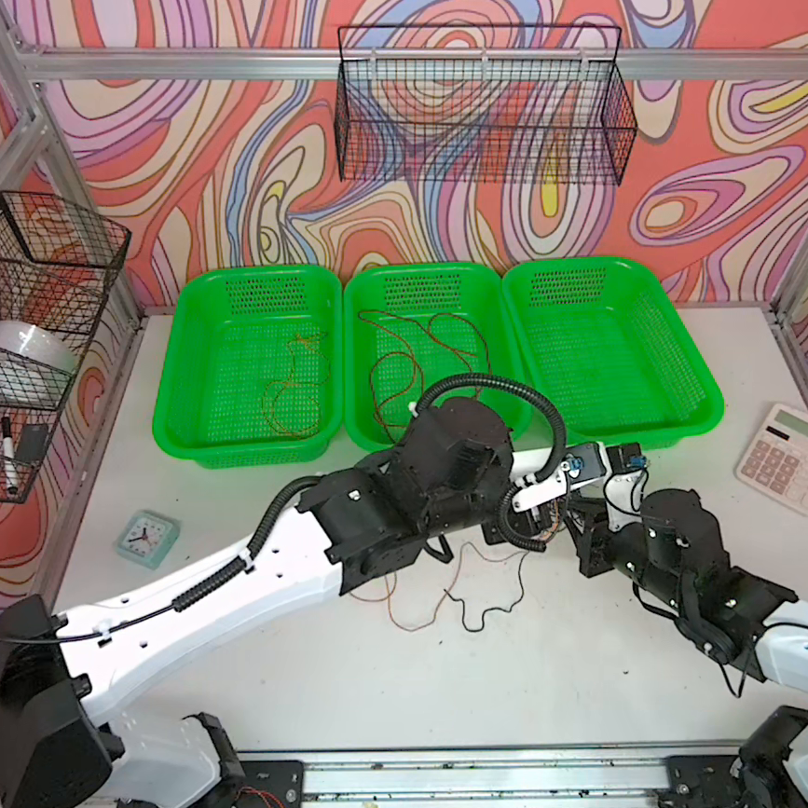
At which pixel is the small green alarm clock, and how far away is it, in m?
(148, 538), 0.919 m
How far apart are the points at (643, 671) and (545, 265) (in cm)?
65.7
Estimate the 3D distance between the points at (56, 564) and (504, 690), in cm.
63.3
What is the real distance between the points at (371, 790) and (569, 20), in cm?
98.7
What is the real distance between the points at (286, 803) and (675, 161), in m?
1.007
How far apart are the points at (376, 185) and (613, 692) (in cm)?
80.0
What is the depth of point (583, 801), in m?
0.757
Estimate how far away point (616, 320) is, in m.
1.217
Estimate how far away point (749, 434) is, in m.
1.062
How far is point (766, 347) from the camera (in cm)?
121.6
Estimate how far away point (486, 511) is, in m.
0.588
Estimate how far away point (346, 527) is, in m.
0.502
